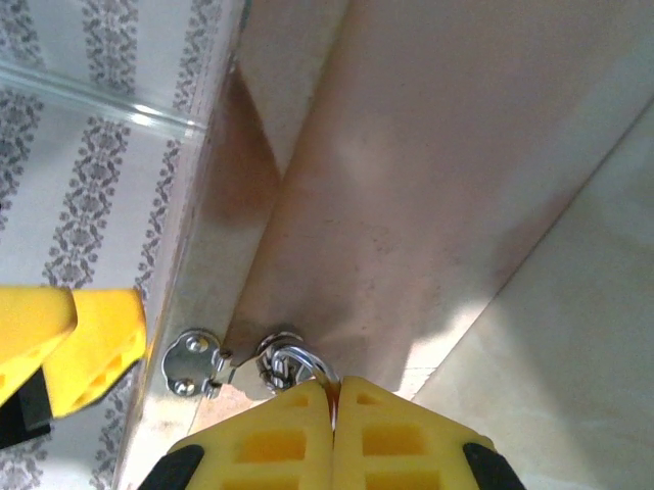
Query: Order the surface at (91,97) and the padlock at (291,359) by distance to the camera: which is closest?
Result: the padlock at (291,359)
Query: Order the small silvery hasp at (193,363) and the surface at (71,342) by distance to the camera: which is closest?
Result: the small silvery hasp at (193,363)
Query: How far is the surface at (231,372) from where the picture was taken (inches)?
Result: 4.0 in
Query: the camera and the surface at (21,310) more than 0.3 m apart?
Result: nope
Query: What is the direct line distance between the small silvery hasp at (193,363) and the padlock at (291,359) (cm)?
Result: 2.3 cm
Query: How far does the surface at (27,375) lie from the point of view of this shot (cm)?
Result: 12.9 cm
